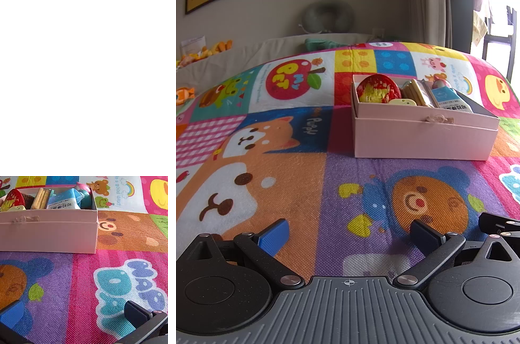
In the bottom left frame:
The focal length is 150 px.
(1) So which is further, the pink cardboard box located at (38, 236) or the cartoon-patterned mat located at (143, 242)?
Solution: the cartoon-patterned mat
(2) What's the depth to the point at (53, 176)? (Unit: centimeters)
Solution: 42.1 cm
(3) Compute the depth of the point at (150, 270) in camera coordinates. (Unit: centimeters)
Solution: 20.7 cm
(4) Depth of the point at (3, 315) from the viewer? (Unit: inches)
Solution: 3.5 in
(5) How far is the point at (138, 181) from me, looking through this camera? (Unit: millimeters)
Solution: 427 mm
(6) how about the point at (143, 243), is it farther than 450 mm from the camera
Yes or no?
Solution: no
